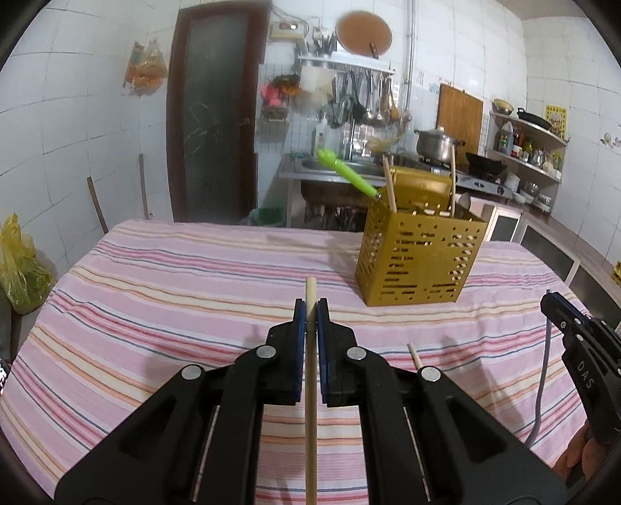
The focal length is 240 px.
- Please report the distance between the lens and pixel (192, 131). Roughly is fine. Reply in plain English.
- 52 inches from the camera.
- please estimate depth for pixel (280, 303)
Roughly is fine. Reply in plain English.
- Pixel (280, 303) sits about 11 inches away.
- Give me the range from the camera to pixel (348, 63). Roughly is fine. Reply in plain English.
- 43 inches from the camera.
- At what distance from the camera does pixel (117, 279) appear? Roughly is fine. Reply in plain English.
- Roughly 10 inches.
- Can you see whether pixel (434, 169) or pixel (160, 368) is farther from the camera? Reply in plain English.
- pixel (434, 169)
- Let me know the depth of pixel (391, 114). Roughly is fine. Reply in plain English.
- The camera is 50 inches from pixel (391, 114).
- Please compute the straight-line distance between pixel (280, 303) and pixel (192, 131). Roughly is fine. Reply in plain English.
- Best guess: 60 inches.
